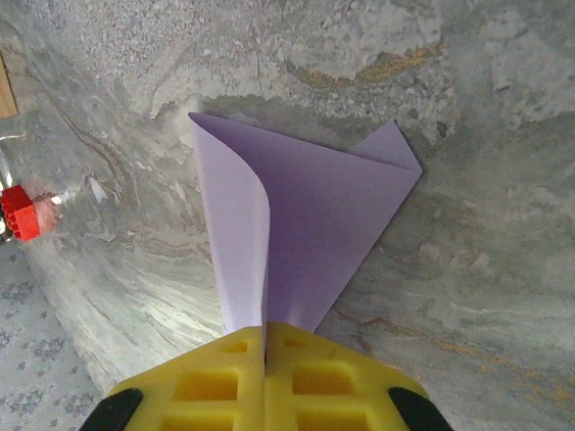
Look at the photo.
State the distance between the gripper fingertips and the red block. Use a full sentence.
Right now, the red block is 42.0 centimetres from the gripper tips.
how far do I still have to push forward to be even with the lilac paper sheet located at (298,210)
Use a full sentence.
Only counting the approach direction, the lilac paper sheet is forward of the fingertip plane by 3.5 centimetres.
Which way should you move, and how far in each direction, so you point directly at the lilac paper sheet? Use a full sentence.
To point right at the lilac paper sheet, I need to shift 1.0 centimetres to the right and 1.7 centimetres up.
